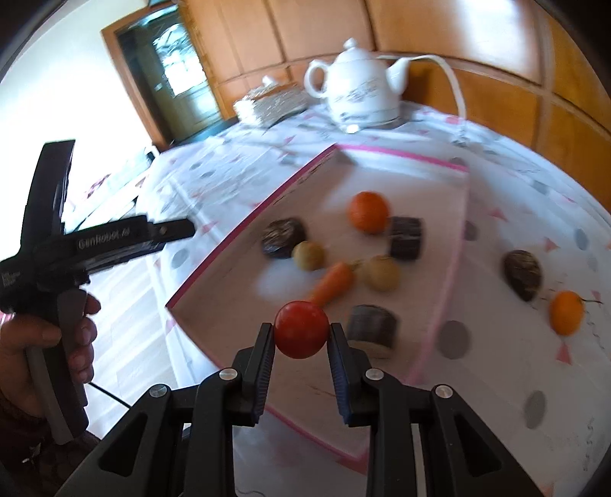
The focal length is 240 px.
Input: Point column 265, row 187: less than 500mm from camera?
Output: yes
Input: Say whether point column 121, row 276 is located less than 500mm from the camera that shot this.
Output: no
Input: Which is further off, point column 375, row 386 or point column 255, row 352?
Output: point column 255, row 352
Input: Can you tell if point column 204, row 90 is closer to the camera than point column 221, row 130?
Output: no
